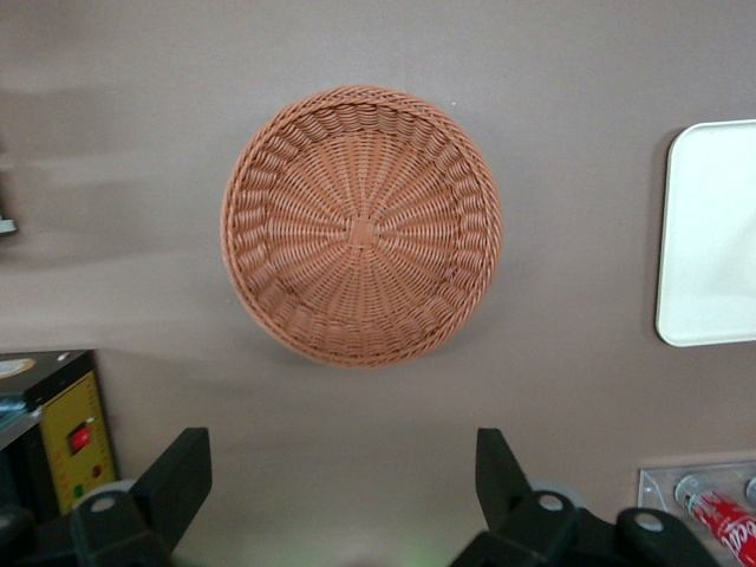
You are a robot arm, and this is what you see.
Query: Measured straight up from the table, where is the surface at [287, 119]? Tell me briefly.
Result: It's 5.3 cm up.
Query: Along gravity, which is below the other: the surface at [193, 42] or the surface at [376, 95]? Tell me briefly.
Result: The surface at [193, 42] is lower.
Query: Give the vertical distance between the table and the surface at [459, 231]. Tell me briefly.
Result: It's 1.8 cm up.
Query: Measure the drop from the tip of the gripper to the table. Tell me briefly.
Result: The tips are 38.7 cm up.
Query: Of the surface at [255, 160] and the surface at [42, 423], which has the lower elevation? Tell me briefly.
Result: The surface at [255, 160] is lower.
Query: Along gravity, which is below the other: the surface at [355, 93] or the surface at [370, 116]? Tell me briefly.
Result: The surface at [370, 116] is lower.
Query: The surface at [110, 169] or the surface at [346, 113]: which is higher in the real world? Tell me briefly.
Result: It's the surface at [346, 113].
